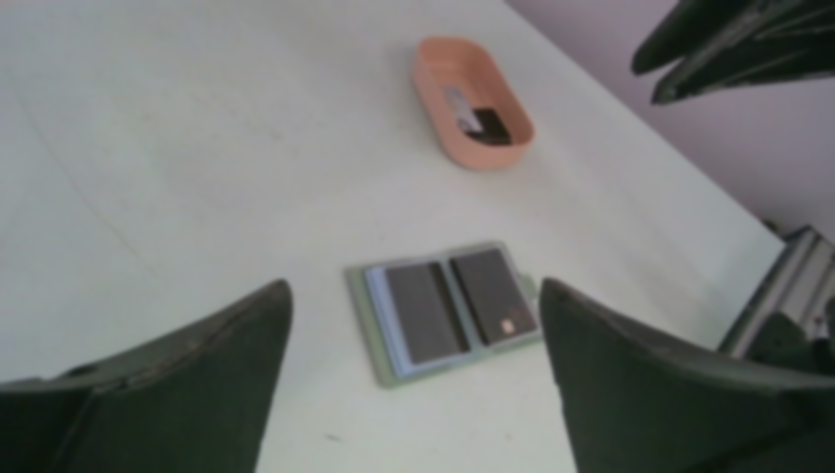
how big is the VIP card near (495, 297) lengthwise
Around 8.6 centimetres.
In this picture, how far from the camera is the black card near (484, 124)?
Around 51.5 centimetres.
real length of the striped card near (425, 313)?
Around 8.5 centimetres.
